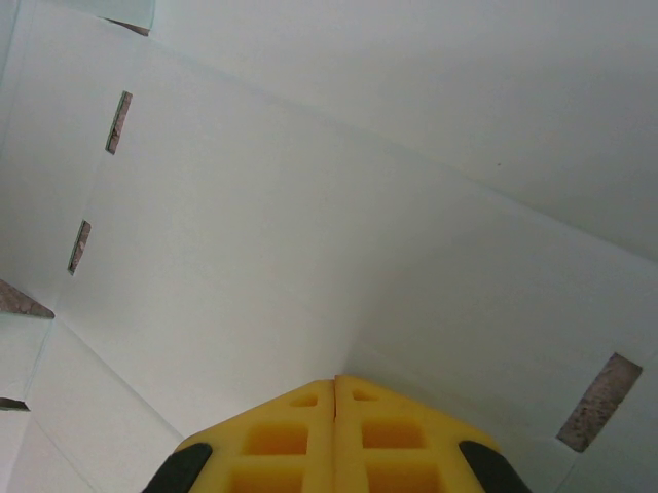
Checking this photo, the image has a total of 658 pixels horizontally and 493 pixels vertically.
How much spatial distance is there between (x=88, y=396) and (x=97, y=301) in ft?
0.111

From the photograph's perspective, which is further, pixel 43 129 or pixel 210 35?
pixel 43 129

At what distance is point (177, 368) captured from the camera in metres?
0.119

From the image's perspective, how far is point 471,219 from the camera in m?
0.083

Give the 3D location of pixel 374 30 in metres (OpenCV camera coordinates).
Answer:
(0.010, -0.049, 0.091)

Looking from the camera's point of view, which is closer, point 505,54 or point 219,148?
point 505,54

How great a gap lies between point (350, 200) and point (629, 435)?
7.1 centimetres

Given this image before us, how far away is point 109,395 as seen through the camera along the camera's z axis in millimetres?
132

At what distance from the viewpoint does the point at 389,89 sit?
9.0cm

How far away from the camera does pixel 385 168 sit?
0.091m

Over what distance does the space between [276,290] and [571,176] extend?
70 mm

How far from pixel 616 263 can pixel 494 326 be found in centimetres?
2.5

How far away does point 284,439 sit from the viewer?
0.238 ft

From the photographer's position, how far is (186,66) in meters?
0.114

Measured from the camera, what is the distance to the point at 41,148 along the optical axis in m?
0.143

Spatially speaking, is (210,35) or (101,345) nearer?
(210,35)

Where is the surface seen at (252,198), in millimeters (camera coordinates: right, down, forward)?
(-21, -13, 106)

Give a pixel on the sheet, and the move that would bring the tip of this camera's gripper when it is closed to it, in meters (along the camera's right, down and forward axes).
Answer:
(258, 236), offset (-0.020, -0.038, 0.012)
